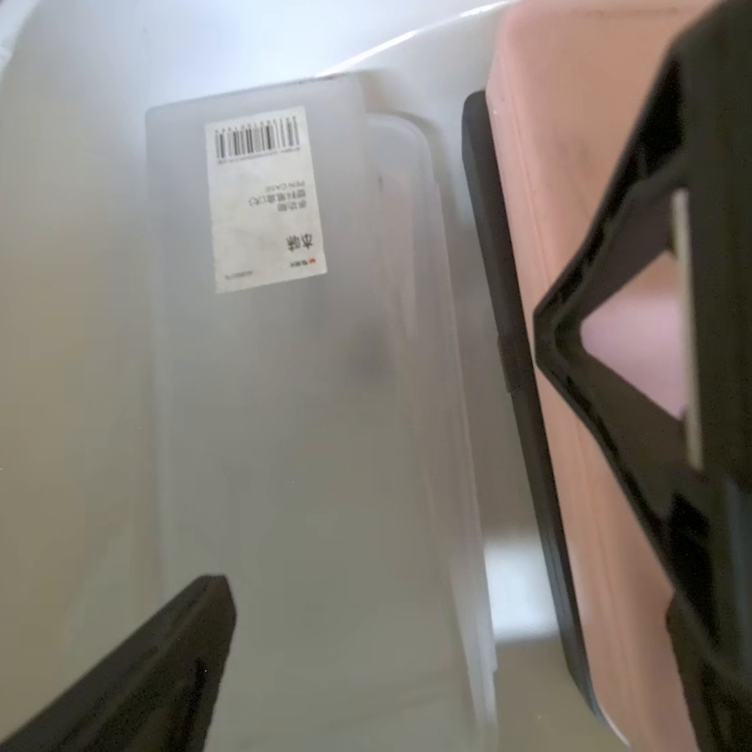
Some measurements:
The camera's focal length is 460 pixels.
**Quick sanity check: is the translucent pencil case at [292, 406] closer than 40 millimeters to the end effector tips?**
No.

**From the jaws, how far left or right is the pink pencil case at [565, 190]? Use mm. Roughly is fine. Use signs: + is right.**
34

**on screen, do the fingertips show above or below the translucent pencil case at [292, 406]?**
Below.

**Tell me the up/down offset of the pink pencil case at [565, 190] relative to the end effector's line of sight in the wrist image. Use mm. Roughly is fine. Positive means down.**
-65

